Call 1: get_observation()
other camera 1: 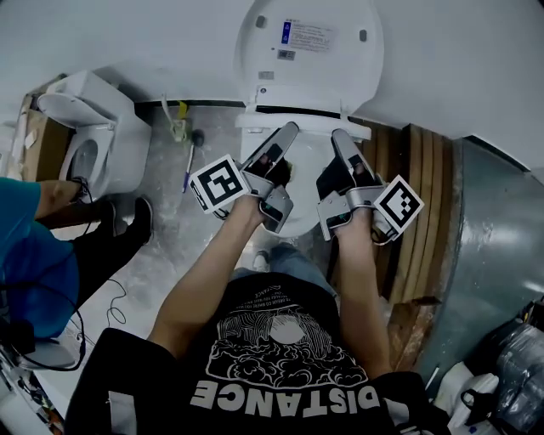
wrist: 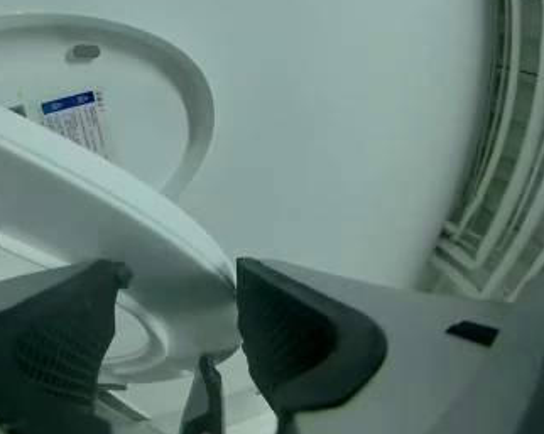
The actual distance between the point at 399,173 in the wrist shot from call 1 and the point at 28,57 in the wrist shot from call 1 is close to one hundred twenty-one centimetres.
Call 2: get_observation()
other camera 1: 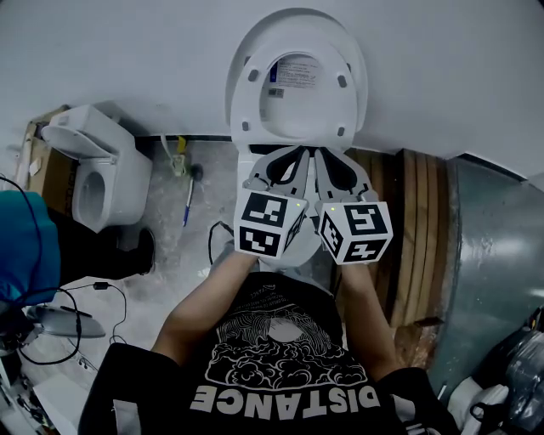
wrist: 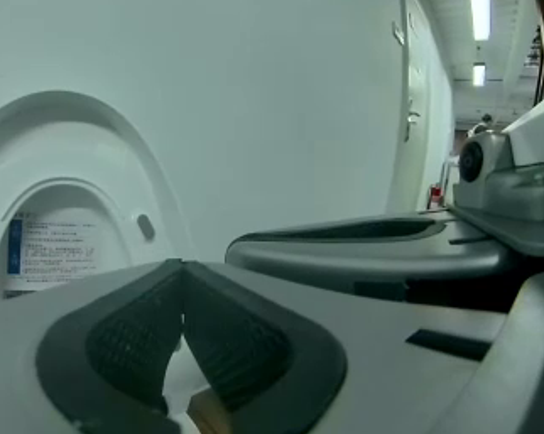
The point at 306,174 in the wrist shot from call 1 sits seventy centimetres from the camera.
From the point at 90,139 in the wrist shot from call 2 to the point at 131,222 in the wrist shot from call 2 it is fifteen centimetres.
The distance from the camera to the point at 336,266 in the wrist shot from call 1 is one hundred fourteen centimetres.
